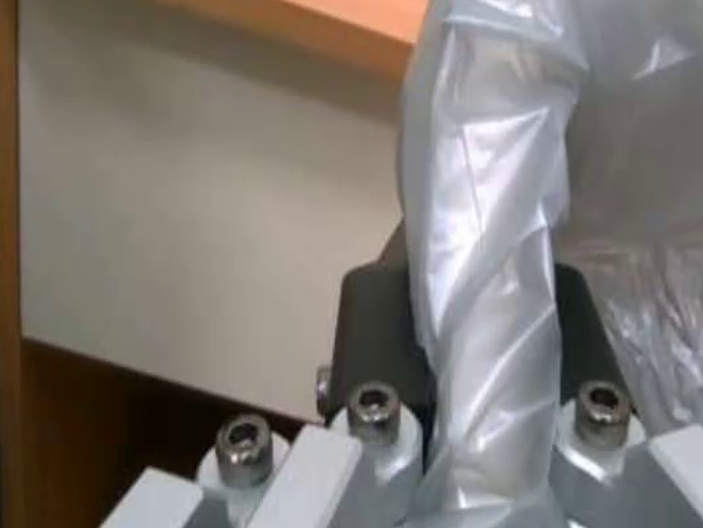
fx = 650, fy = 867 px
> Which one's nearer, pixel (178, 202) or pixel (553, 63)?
That would be pixel (553, 63).
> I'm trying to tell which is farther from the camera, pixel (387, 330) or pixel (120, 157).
It would be pixel (120, 157).
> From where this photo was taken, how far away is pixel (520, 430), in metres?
Depth: 0.100 m.
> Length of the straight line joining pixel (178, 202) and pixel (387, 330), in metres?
Around 0.206 m.
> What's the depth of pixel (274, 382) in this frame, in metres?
0.332 m, roughly.
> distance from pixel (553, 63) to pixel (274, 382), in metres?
Roughly 0.235 m.
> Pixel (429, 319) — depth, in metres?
Somewhere near 0.110 m.
